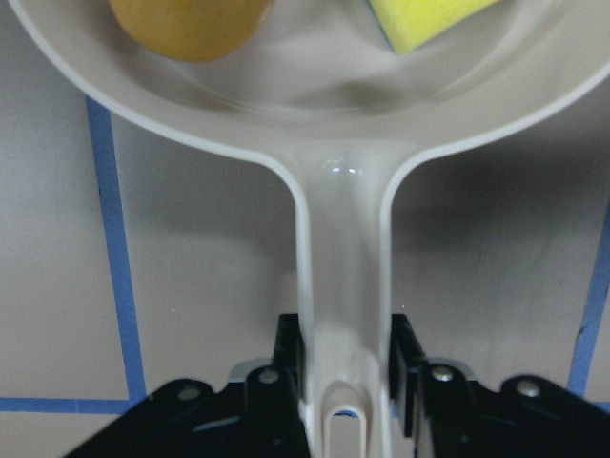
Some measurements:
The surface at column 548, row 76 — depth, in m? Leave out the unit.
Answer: 0.148
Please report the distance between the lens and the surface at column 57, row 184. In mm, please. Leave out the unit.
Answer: 205
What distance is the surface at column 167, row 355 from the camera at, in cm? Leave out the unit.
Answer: 23.2
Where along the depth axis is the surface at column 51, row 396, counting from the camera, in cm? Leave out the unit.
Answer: 24.0
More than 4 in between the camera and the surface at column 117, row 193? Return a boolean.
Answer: true
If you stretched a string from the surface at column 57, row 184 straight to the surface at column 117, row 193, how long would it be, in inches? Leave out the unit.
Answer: 1.1
